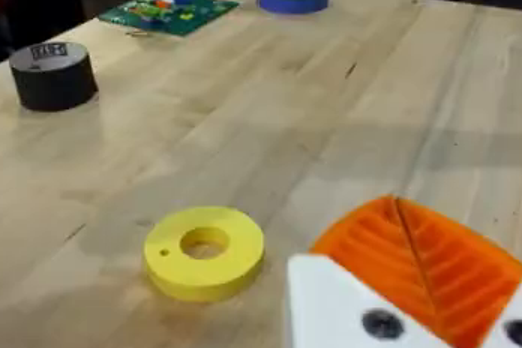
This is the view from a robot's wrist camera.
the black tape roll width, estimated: 8 cm
